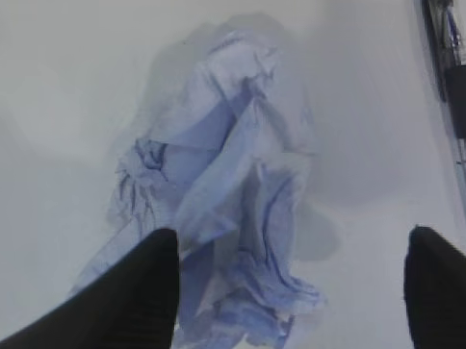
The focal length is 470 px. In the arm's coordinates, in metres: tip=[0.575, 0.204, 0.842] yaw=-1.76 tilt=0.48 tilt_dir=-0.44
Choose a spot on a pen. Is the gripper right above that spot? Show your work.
Pen: at (448, 46)
Where the gripper would land: (278, 244)
Error right in the image: about 0.074 m
Error up in the image: about 0.077 m
Image right, in the arm's axes = (cos(yaw), sin(yaw)) = (cos(-1.76), sin(-1.76)) = (-0.188, -0.982)
Image up, in the arm's axes = (-sin(yaw), cos(yaw)) = (0.982, -0.188)
Move = error right * image right + error up * image up = 0.074 * (-0.188, -0.982) + 0.077 * (0.982, -0.188) = (0.062, -0.087) m
Goal = tip + move = (0.575, 0.204) + (0.062, -0.087) = (0.637, 0.117) m
Length of the move = sqrt(0.062^2 + (-0.087)^2) = 0.107 m
Lined up (within 0.02 m)? 0.107 >= 0.02, so no
